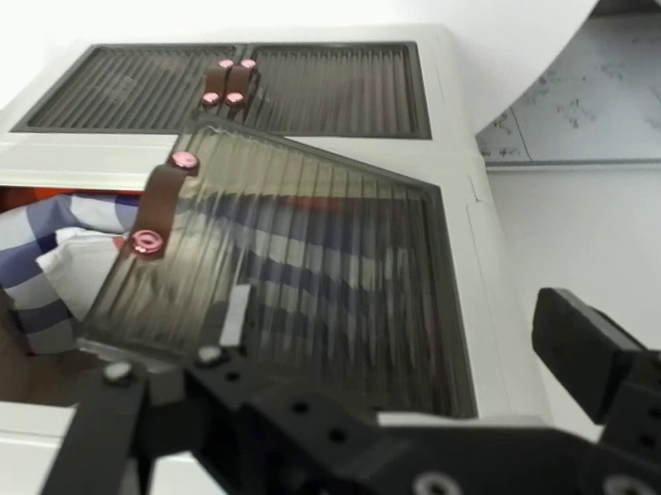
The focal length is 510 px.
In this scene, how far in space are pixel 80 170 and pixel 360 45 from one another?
33.7 cm

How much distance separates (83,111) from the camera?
48.2cm

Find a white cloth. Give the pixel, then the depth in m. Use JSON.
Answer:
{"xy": [85, 271], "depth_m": 0.464}

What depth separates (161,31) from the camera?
63.5 centimetres

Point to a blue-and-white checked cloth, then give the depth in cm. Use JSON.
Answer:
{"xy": [9, 247], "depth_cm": 44.6}

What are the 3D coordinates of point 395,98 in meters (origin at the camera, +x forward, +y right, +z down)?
(0.495, 0.062, -0.145)

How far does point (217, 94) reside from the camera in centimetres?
49.1

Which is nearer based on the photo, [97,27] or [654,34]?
[97,27]

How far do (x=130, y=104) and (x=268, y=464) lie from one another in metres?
0.475

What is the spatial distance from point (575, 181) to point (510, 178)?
0.364ft

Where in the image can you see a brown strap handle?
[160, 207]

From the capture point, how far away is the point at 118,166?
1.353 feet

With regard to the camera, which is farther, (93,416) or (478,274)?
(478,274)

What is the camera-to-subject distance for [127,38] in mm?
632

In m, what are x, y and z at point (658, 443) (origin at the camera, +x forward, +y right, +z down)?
(0.088, 0.054, 0.033)

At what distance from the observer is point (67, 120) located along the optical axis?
1.542 ft

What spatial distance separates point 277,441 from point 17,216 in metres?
0.453

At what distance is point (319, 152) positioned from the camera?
1.339ft

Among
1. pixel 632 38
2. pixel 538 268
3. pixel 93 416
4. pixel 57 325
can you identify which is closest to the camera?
pixel 93 416

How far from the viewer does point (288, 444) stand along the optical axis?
0.086 m
